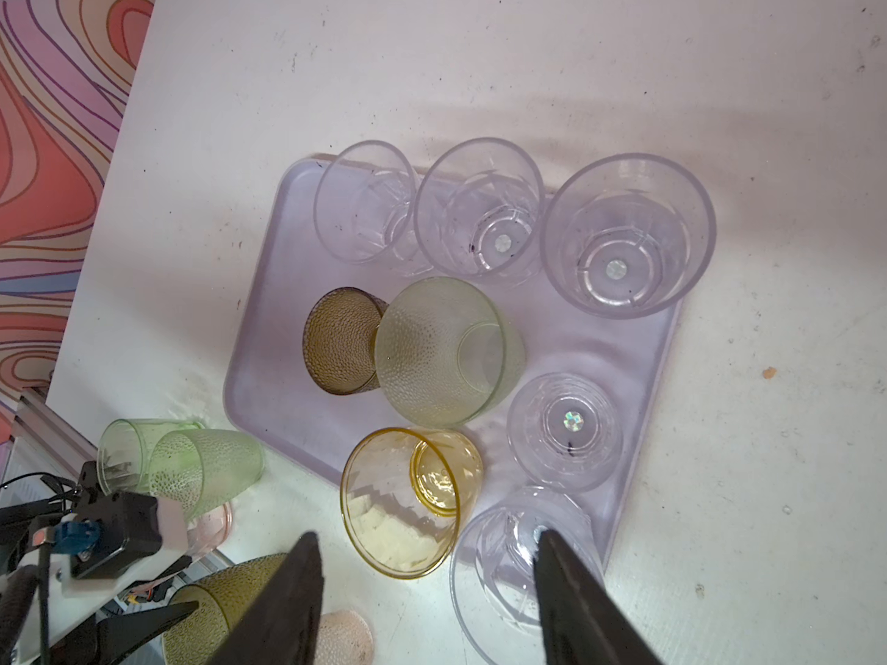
Which way to the lilac tray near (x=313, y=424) from the tool tip, left or right?
Options: left | right

left

What's the depth to the lilac tray?
Options: 27.1 cm | 39.3 cm

39.3 cm

